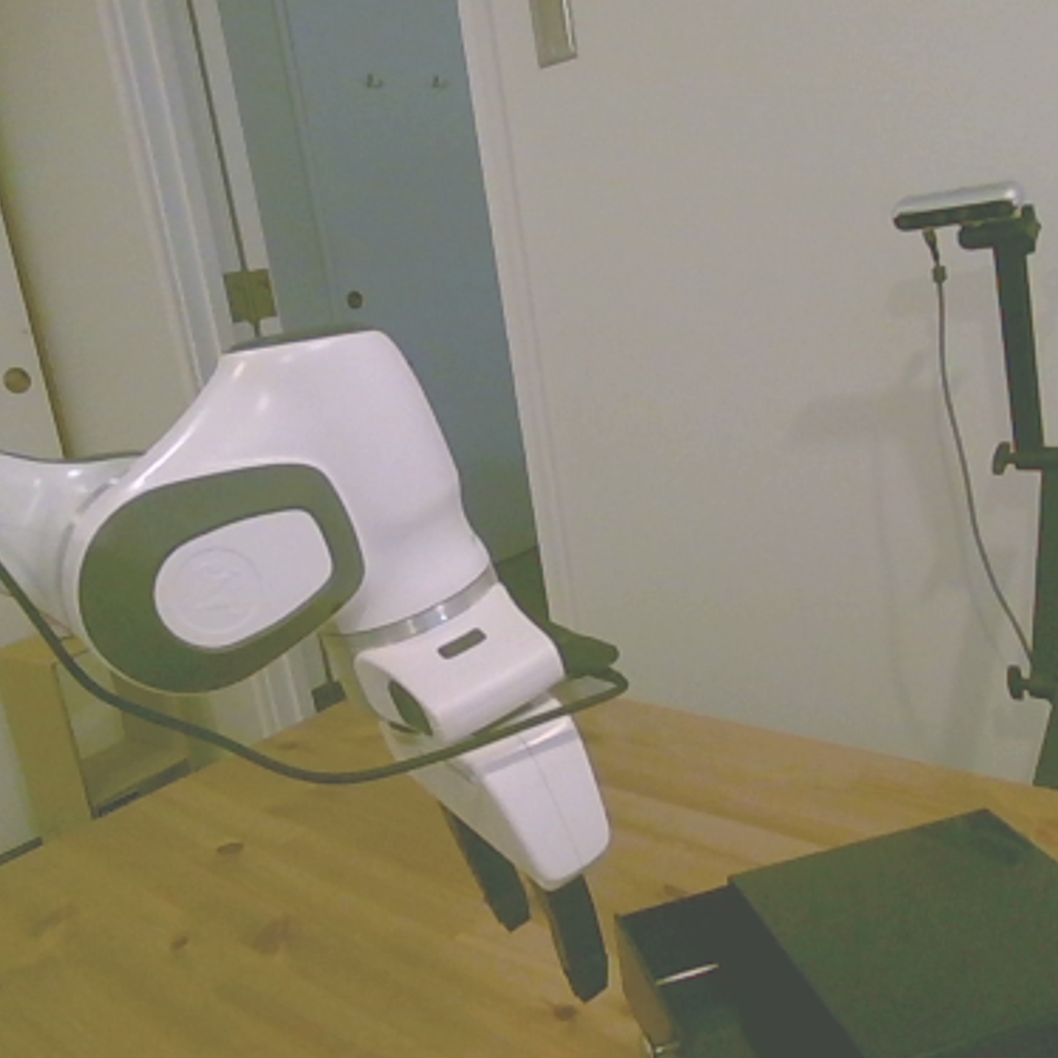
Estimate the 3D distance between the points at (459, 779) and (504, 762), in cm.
7.3
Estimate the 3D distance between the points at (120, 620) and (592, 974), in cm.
28.8
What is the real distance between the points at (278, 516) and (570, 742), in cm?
15.4
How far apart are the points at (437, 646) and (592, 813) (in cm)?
10.0
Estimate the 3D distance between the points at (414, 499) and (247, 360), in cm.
9.0
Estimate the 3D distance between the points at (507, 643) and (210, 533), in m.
0.133
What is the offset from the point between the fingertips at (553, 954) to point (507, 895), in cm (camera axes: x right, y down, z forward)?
-2.7, -2.3, 2.8
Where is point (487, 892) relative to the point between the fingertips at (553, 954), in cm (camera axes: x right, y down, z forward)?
-3.7, -2.6, 2.2
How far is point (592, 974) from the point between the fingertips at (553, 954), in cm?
5.1
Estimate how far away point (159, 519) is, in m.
0.424
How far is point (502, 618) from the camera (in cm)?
50.6
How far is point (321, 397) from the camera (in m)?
0.467
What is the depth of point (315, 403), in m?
0.466
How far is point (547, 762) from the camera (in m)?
0.474
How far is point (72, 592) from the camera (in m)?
0.443
